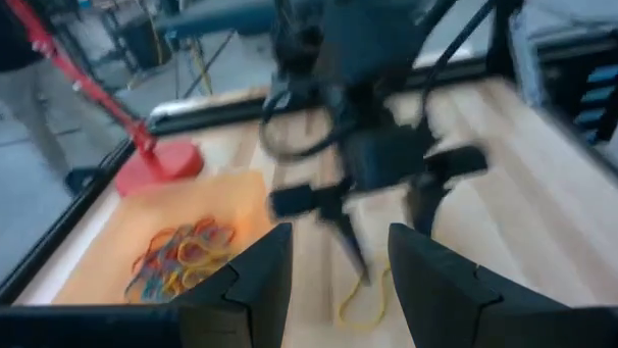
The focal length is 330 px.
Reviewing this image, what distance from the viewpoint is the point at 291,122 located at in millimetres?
625

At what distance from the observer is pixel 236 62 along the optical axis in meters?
3.646

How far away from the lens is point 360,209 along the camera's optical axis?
1.340 ft

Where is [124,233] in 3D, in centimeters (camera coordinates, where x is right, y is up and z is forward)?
(-23.7, -7.6, 42.3)

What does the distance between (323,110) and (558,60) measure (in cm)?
42.1

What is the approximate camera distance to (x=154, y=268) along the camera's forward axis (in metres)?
0.380

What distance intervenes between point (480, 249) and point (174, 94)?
3.613 m

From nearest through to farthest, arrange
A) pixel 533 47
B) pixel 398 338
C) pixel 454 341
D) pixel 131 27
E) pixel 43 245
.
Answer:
pixel 454 341
pixel 398 338
pixel 43 245
pixel 533 47
pixel 131 27

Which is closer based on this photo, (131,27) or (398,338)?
(398,338)

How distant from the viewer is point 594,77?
0.582 m

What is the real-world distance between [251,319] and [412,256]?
46mm

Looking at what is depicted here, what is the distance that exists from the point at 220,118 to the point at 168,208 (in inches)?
10.91

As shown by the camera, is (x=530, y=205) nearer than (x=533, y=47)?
Yes

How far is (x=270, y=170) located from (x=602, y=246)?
405mm

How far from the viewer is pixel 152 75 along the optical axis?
13.354 ft

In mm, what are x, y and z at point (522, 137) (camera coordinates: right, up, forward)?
(296, 51, 453)

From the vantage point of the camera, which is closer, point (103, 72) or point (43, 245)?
point (43, 245)

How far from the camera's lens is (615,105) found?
60.9cm

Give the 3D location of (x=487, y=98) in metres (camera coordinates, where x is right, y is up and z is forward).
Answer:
(0.300, 0.126, 0.549)

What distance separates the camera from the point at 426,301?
0.078 meters

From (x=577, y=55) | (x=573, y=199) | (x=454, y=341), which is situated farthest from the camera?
(x=577, y=55)

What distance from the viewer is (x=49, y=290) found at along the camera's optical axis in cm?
41.4

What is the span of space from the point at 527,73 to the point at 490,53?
85mm
